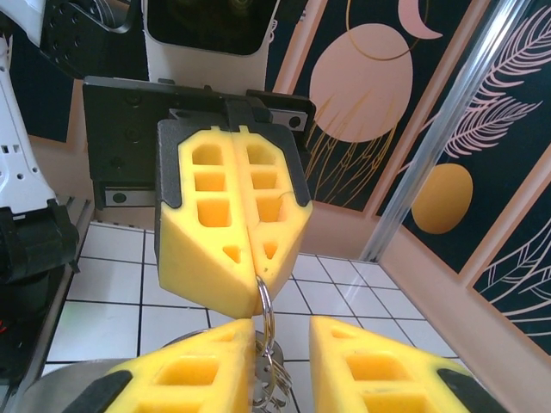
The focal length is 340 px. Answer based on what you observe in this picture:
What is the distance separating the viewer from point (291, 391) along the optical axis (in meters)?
0.458

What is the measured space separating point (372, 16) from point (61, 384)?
0.784 metres

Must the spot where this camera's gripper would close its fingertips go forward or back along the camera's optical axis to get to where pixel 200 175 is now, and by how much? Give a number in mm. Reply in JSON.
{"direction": "forward", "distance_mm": 18}

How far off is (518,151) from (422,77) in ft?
0.850

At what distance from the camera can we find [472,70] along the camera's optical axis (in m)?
0.772

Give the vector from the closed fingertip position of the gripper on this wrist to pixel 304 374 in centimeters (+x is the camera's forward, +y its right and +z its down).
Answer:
(40.3, 4.1, 20.7)

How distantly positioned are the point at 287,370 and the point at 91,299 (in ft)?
0.976

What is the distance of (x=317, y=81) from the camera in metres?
0.713

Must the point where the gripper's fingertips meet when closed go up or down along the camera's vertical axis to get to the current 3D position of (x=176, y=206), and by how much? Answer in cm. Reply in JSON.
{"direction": "up", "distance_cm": 3.5}

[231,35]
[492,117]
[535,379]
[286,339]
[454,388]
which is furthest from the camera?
[492,117]

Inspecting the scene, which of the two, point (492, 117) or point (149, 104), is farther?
point (492, 117)

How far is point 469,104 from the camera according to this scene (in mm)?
795

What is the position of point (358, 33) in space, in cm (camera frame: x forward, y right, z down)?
(68.9, 17.0, -35.9)

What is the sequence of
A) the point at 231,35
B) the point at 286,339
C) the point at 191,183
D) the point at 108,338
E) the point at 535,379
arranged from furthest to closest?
1. the point at 535,379
2. the point at 286,339
3. the point at 108,338
4. the point at 231,35
5. the point at 191,183

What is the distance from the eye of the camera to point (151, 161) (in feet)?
0.481

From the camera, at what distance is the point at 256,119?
5.37 inches

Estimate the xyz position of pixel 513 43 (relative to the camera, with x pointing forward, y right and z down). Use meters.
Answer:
(0.722, 0.511, -0.357)

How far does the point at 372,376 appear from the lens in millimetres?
72

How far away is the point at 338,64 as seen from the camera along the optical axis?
0.708 metres

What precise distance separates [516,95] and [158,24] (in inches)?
31.91

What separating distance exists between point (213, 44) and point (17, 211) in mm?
329

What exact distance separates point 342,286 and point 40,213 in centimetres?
58.3

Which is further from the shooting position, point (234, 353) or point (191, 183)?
point (191, 183)

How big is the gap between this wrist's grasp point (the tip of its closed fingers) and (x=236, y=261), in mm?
25

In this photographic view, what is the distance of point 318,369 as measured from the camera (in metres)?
0.072

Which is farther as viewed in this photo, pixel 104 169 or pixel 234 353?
pixel 104 169

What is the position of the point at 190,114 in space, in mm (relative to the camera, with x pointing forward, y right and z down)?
(132, -33, -37)
